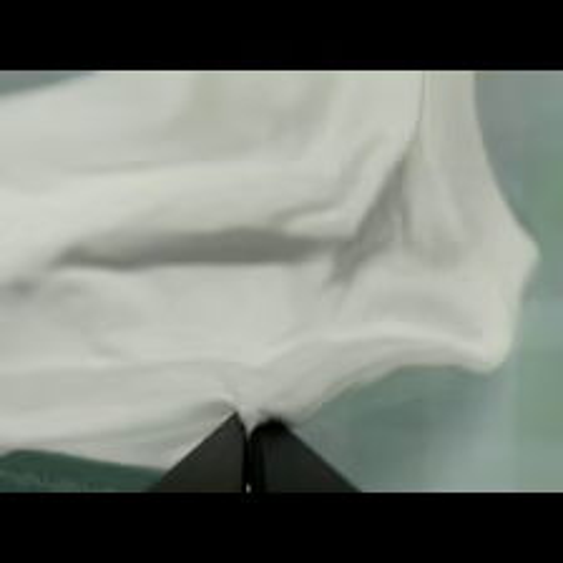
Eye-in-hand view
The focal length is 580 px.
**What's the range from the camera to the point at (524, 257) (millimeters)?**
Roughly 275 mm.

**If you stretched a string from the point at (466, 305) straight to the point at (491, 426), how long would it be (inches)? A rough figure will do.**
Roughly 2 in.

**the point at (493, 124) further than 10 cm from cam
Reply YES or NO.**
YES.

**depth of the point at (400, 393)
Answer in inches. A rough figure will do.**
Roughly 12 in.

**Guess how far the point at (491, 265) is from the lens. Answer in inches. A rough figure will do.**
Roughly 11 in.

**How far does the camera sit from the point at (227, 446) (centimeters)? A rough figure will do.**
Roughly 16 cm.

